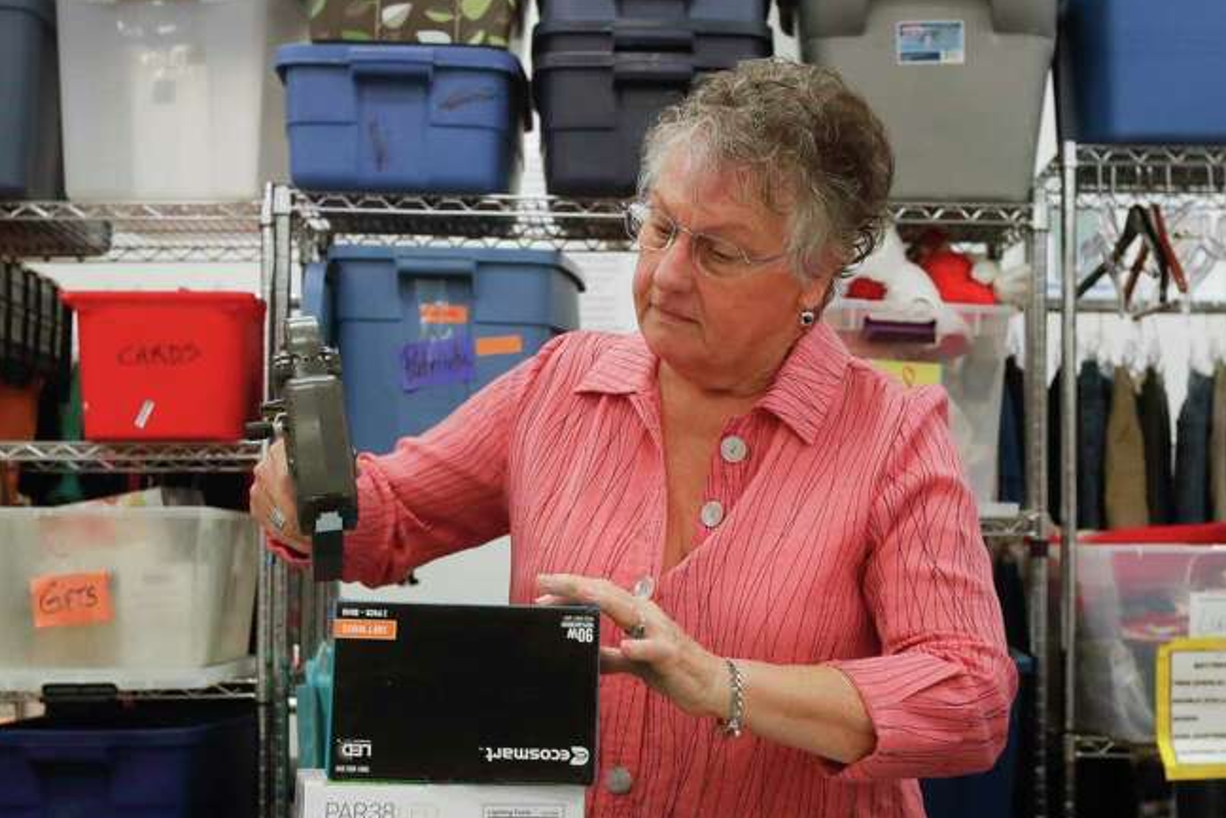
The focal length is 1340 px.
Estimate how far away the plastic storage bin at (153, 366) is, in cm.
234.0
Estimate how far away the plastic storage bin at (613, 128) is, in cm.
244.7
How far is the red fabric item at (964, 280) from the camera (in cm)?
250.8
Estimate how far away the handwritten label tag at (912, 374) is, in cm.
240.8
